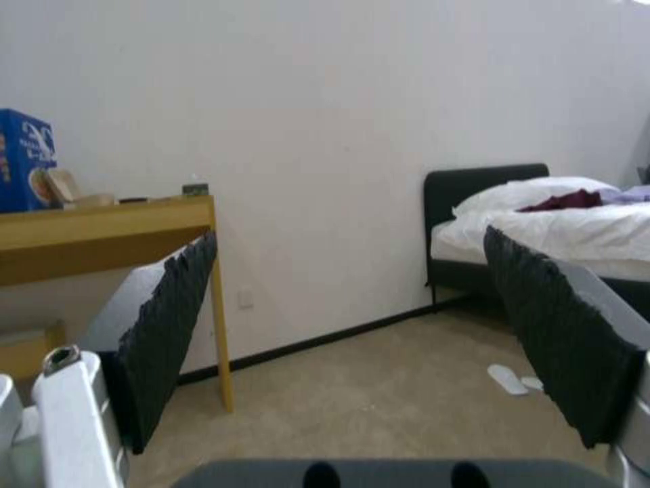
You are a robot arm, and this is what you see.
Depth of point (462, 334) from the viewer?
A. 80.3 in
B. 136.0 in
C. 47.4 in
A
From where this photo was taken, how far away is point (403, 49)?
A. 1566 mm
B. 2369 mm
B
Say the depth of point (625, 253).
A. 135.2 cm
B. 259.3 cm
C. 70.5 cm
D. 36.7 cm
A
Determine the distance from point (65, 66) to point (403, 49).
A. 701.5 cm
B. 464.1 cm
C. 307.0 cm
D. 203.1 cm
D
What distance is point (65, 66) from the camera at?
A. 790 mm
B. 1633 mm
B
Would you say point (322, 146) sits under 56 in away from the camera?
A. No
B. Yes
A
